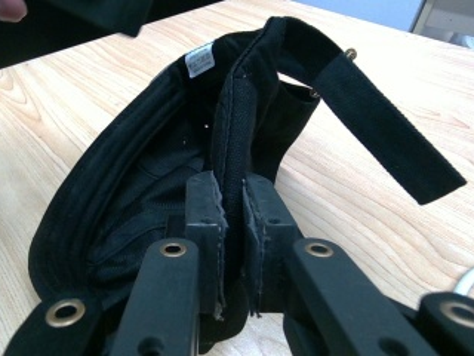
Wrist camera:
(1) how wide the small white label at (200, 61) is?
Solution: 2.0cm.
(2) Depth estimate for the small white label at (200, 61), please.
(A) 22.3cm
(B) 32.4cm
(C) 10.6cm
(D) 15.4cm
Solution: (A) 22.3cm
